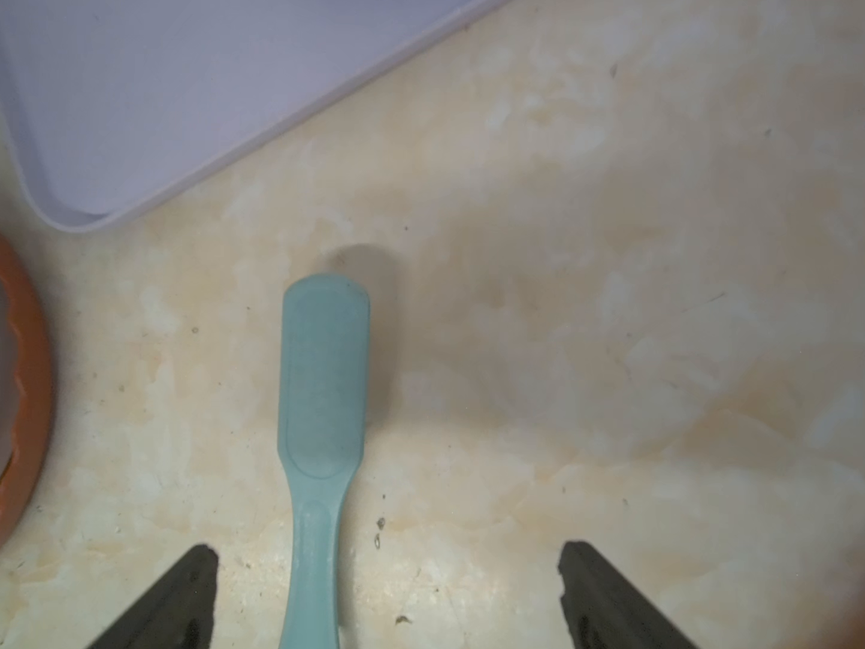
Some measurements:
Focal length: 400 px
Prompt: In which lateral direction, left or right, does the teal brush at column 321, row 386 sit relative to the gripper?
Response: left

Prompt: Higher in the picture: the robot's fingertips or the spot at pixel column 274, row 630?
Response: The robot's fingertips.

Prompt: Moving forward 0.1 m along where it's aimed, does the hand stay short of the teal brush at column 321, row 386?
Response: No.

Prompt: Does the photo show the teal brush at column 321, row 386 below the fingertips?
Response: No.

